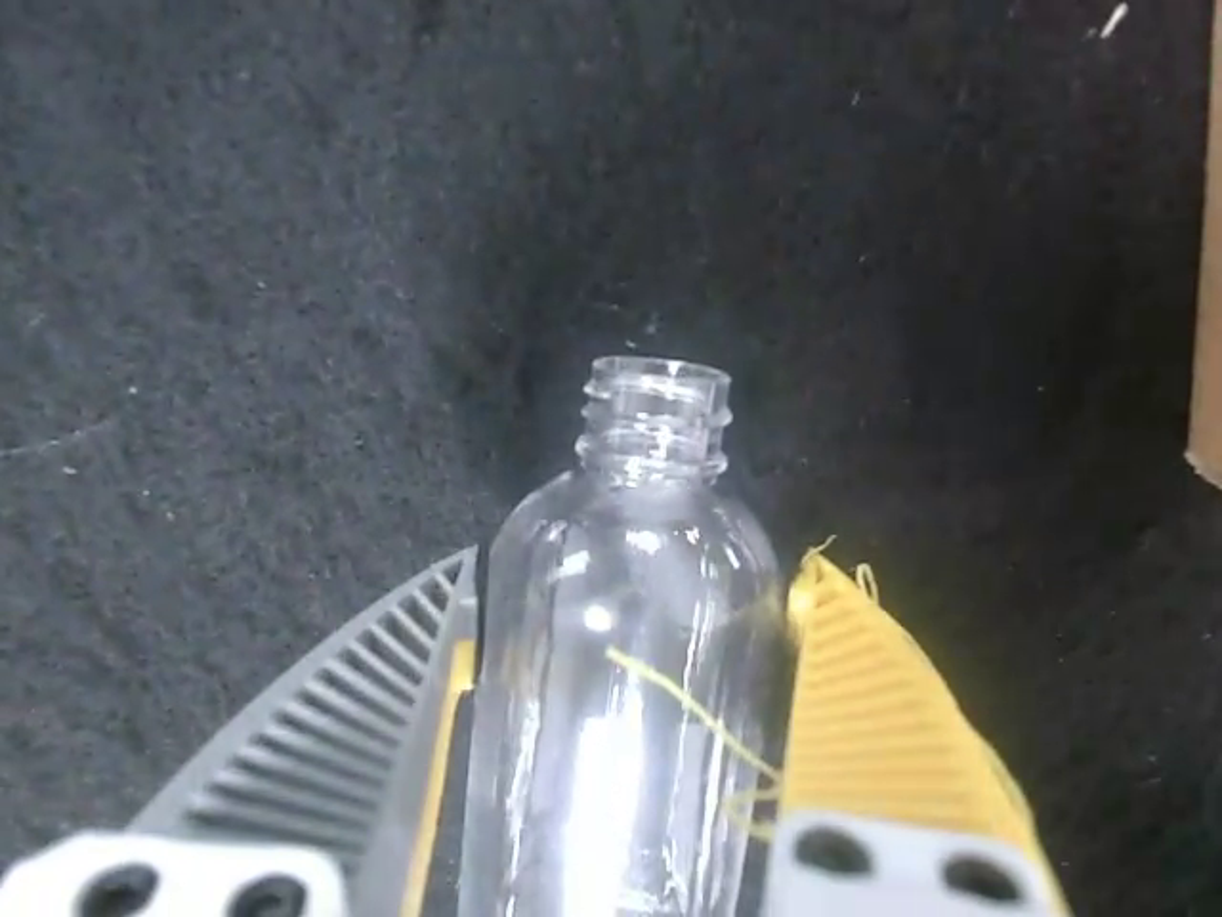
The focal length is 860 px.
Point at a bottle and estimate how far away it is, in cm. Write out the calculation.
Position in the image: (600, 782)
Opposite edges: (483, 631), (786, 655)
Size in the image = √((786 − 483)² + (655 − 631)²) = 304 px
True size ≈ 4.1 cm
Distance from the camera = focal length × true size ÷ size in the image = 860 × 4.1 ÷ 304 = 11.6 cm
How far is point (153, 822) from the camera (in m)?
0.078
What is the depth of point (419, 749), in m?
0.094
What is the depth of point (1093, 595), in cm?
15.6
